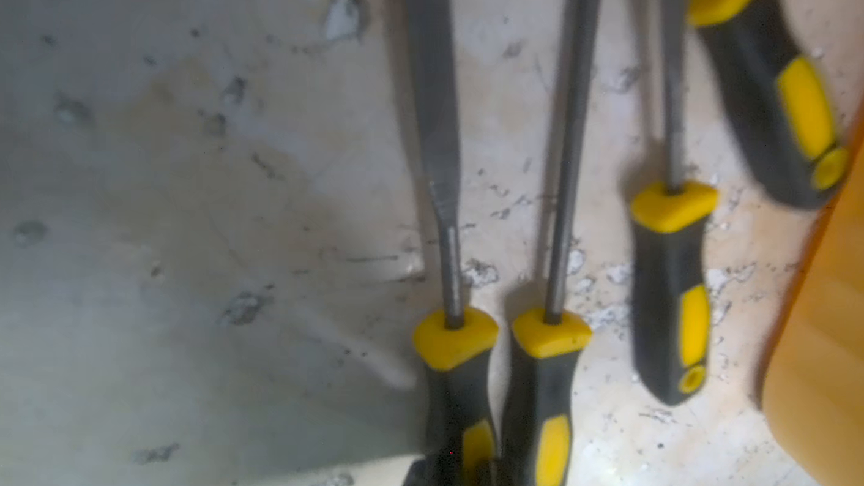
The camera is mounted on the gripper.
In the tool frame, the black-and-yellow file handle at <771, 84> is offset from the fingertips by 0.061 meters to the right, 0.078 meters up and 0.025 meters forward.
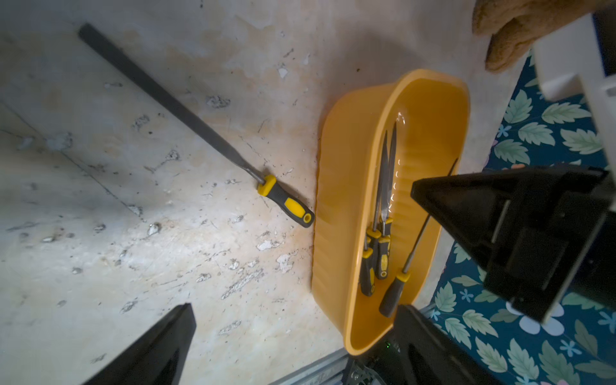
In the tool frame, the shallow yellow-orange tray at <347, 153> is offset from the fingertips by 0.036 meters to the right, 0.040 meters up and 0.095 meters forward.
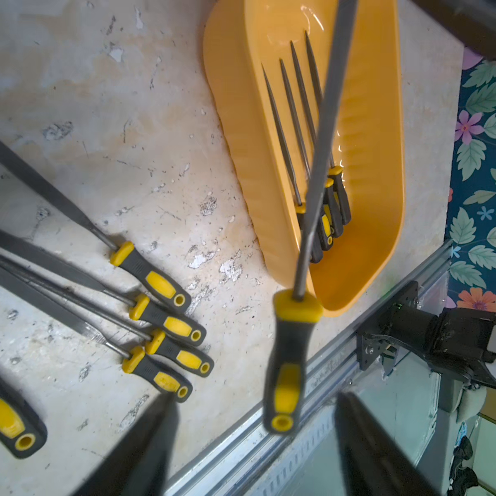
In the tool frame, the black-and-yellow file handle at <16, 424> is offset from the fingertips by 0.131 meters to the left, 0.056 meters down and 0.029 meters forward.
